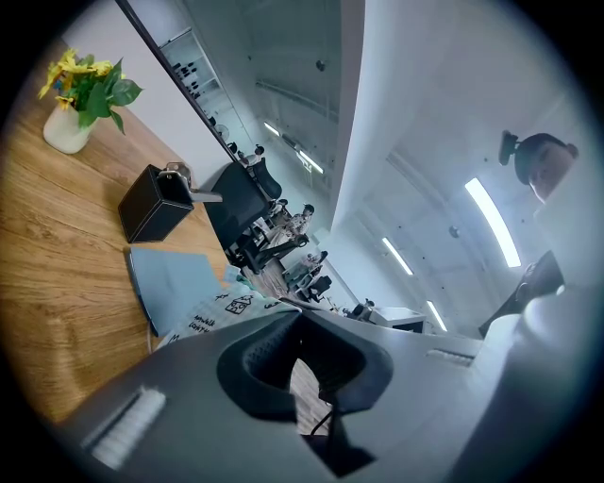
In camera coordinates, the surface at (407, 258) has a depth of 354.2 centimetres.
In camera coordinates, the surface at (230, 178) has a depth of 82.4 centimetres.
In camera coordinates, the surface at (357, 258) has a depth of 423.5 centimetres.
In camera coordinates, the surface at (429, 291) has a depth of 326.7 centimetres.
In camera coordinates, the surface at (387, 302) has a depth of 372.5 centimetres.
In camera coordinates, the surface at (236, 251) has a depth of 163.6 centimetres.
